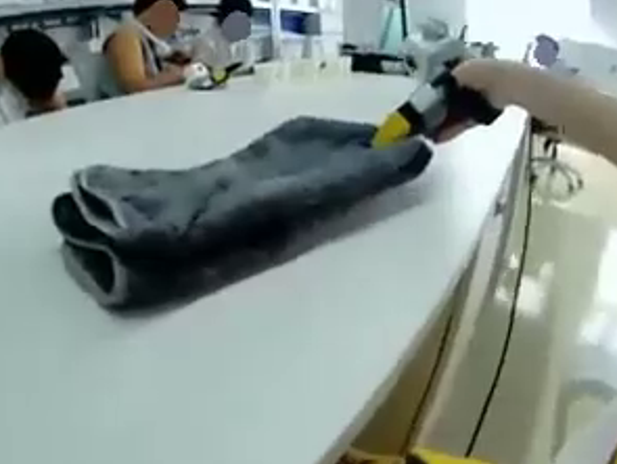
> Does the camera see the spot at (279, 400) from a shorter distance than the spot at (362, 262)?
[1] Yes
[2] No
1
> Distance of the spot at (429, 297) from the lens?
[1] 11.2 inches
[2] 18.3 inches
1
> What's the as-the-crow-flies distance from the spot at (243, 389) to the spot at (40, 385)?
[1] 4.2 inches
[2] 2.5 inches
1
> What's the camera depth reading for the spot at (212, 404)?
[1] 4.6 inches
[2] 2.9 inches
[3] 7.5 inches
3
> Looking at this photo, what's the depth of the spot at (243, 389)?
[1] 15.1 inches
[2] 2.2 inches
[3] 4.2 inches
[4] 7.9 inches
4
